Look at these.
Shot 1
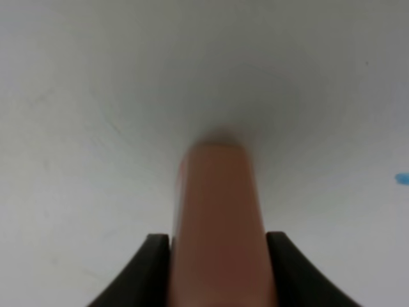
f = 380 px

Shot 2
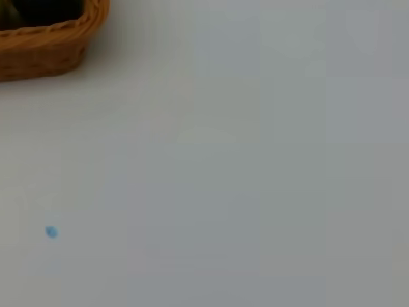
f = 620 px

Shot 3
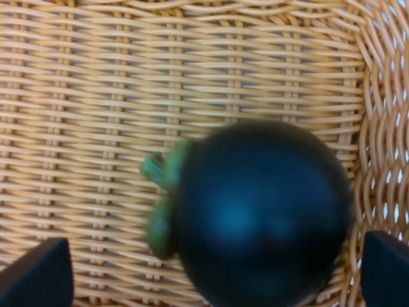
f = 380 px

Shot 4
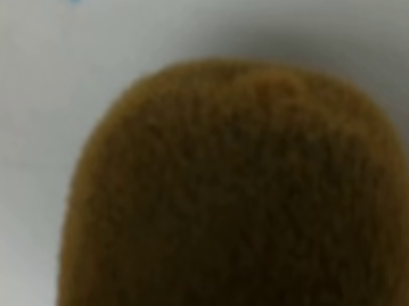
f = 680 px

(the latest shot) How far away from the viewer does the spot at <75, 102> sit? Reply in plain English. From where the picture was taken, the spot at <75, 102> is about 5.3 inches away.
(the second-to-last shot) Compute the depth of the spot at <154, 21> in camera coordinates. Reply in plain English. In camera coordinates, the spot at <154, 21> has a depth of 7.7 inches.
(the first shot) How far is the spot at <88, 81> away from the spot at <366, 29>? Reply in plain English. The distance of the spot at <88, 81> from the spot at <366, 29> is about 4.0 inches.
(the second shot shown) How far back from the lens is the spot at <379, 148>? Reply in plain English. Measured from the camera, the spot at <379, 148> is 19.6 inches away.
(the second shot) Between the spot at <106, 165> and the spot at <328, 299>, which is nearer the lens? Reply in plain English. Of the spot at <106, 165> and the spot at <328, 299>, the one nearer the lens is the spot at <328, 299>.
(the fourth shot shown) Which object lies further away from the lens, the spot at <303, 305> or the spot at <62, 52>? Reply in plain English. Of the two, the spot at <303, 305> and the spot at <62, 52>, the farther is the spot at <62, 52>.
